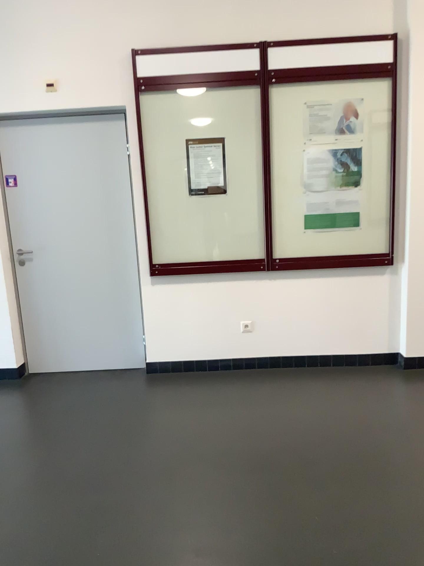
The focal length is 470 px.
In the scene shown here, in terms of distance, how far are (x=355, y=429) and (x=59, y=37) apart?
3256mm

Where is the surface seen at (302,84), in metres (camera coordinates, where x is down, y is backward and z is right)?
(-1.38, -3.31, 0.63)

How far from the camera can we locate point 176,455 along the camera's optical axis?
2562mm

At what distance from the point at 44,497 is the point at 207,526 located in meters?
0.83

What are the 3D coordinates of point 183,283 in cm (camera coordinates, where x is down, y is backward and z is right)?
(1, -364, -23)

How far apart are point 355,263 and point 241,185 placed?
104 cm

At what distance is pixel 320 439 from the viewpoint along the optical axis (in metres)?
2.65

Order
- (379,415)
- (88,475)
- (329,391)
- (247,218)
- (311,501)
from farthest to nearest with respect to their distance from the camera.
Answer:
(247,218) → (329,391) → (379,415) → (88,475) → (311,501)

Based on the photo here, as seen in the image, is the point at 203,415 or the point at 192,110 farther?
the point at 192,110

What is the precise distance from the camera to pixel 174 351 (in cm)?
376

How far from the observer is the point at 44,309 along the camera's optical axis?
12.5 ft

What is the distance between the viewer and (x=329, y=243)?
3.55 meters

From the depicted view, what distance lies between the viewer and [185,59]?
329 cm

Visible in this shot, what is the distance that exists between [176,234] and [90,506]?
1.98m

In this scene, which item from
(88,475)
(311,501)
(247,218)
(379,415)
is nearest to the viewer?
(311,501)

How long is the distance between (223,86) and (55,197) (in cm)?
151

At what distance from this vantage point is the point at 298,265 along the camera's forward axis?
3580 mm

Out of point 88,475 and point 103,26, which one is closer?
point 88,475

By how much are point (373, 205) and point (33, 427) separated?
2.79m

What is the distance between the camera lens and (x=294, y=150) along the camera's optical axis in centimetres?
340

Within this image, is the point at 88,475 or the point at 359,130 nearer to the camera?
the point at 88,475

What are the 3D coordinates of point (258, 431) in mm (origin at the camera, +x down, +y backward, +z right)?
(883, -2785, 269)

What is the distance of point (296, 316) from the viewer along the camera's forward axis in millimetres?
3674
